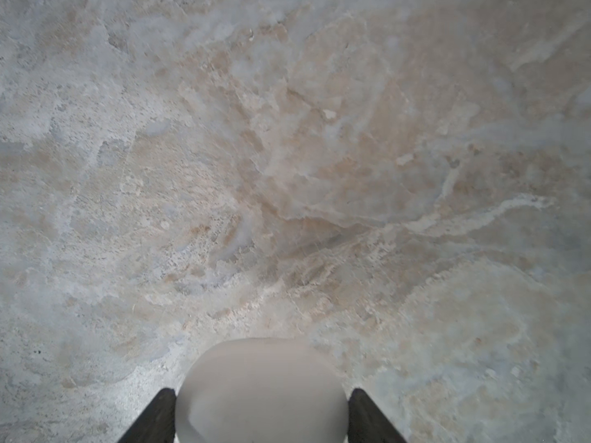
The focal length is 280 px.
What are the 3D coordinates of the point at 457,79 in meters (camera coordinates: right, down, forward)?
(0.100, -0.083, 0.198)

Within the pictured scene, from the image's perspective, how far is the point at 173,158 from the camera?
0.17 meters

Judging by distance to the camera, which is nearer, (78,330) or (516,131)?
(78,330)

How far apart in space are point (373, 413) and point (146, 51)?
0.21m

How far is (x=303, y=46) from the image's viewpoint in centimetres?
18.5

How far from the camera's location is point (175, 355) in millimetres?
163

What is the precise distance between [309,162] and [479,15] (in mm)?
137

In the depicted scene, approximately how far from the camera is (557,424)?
0.20 m

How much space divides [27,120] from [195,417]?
0.20m

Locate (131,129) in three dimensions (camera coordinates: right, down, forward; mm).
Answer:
(-106, -55, 167)

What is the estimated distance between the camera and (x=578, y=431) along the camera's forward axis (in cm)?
19.7

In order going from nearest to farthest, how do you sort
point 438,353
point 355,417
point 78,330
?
point 355,417 → point 78,330 → point 438,353

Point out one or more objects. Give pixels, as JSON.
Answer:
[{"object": "white oval charging case", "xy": [260, 412]}]

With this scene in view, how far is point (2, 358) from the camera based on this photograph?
0.15 metres

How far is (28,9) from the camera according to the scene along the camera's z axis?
0.16 m

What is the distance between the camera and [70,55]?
16.5 centimetres

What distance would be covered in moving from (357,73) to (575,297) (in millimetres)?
194

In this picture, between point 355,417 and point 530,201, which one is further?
point 530,201
